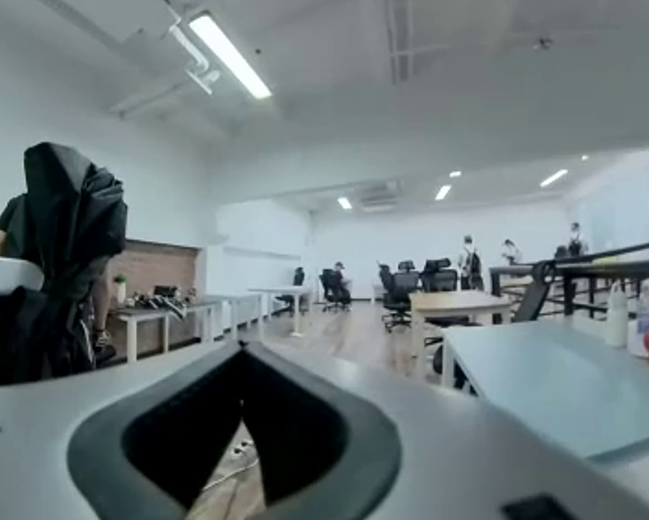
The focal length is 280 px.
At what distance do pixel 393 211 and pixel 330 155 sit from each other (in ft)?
10.960

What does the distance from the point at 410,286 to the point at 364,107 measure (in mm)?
3264

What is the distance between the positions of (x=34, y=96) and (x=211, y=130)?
250.8 centimetres

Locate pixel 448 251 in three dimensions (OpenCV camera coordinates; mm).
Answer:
(2836, -128, 6408)

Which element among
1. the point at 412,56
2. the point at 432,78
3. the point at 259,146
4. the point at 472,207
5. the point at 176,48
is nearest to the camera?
the point at 176,48

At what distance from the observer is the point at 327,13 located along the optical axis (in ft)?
6.841

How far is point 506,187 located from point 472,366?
634.8 cm

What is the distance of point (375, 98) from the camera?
3356 millimetres

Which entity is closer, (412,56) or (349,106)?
(412,56)

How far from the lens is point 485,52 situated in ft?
9.533

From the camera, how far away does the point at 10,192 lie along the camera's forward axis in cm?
127.7

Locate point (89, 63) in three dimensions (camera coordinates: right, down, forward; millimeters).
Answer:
(-2371, -2007, 1718)

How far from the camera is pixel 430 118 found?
324.4 cm

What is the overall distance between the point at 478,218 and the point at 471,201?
1.333 ft

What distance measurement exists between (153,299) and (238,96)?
2757 millimetres

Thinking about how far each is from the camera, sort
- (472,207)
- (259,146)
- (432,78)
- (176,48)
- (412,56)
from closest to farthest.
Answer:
(176,48) → (412,56) → (432,78) → (259,146) → (472,207)

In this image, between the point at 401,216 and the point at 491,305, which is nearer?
the point at 491,305

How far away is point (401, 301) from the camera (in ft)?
17.560

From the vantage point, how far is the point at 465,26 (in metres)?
2.465

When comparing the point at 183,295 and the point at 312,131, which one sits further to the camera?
the point at 312,131

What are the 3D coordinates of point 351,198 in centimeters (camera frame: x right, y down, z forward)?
(64.7, -140.9, 643.0)

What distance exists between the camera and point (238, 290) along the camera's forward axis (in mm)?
4738

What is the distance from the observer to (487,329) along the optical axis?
5.142 feet
